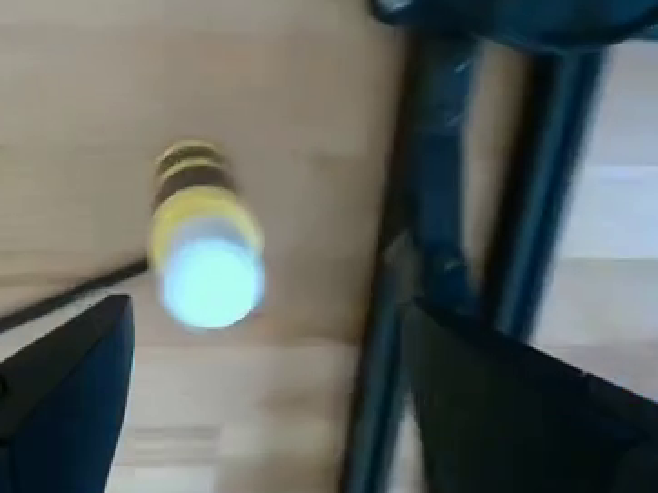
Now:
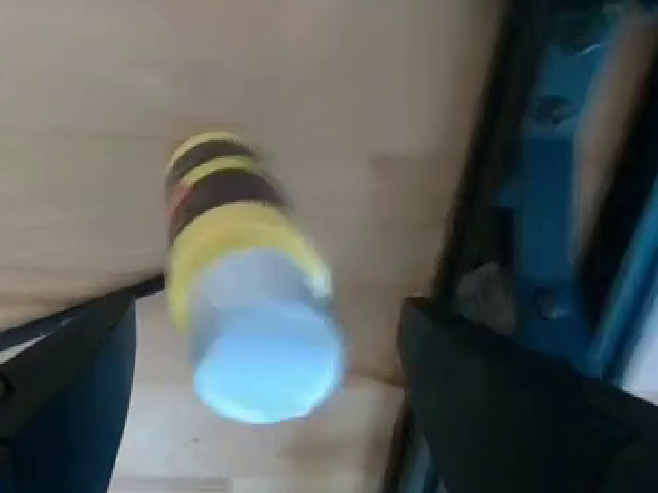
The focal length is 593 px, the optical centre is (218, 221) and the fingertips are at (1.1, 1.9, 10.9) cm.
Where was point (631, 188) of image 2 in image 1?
[517, 177]
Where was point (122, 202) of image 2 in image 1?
[119, 199]
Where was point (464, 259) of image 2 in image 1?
[387, 235]
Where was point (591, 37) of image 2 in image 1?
[459, 57]
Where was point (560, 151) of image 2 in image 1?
[448, 145]
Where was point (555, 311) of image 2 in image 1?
[446, 267]
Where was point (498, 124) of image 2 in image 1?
[406, 129]
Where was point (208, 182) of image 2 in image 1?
[176, 176]
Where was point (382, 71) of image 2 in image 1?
[315, 91]
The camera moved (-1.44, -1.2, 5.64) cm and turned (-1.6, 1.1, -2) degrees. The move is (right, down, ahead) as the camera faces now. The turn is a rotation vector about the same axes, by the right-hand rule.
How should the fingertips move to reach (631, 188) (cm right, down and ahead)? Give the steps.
In image 1: (517, 177)
Lens distortion: small
Corrected for the turn = (517, 177) rotated by (1.6, -1.1, 2) degrees = (505, 171)
Shift in x = 505 - 631 = -126 px
Pixels from centre = 505 - 218 = 287 px
Depth = (focal length * move right - pixels from centre * move ahead) / shift = (593 * (-1.44) - 287 * 5.64) / (-126) = (-853.92 - 1618.68) / (-126) = -2472.6 / (-126) = 19.6 cm
Right of the camera = (x - centre x) * depth / focal length = (631 - 218) * 19.6 / 593 = 13.7 cm
Down from the camera = (y - centre y) * depth / focal length = (188 - 221) * 19.6 / 593 = -1.1 cm
Offset = (right, down, depth) - fingertips = (13.7, -1.1, 19.6) - (1.1, 1.9, 10.9) = (12.6, -3.0, 8.7) cm
Would the fingertips close on that exact spot? no
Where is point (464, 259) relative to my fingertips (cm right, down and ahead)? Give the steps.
In image 1: (387, 235)
Lens distortion: small
Corrected for the turn = (387, 235) rotated by (1.6, -1.1, 2) degrees = (374, 224)
Shift in x = 374 - 464 = -90 px
Pixels from centre = 374 - 218 = 156 px
Depth = (focal length * move right - pixels from centre * move ahead) / shift = (593 * (-1.44) - 156 * 5.64) / (-90) = (-853.92 - 879.84) / (-90) = -1733.76 / (-90) = 19.3 cm
Right of the camera = (x - centre x) * depth / focal length = (464 - 218) * 19.3 / 593 = 8.0 cm
Down from the camera = (y - centre y) * depth / focal length = (259 - 221) * 19.3 / 593 = 1.2 cm
Offset = (right, down, depth) - fingertips = (8.0, 1.2, 19.3) - (1.1, 1.9, 10.9) = (6.9, -0.7, 8.4) cm
Would the fingertips close on that exact spot? no
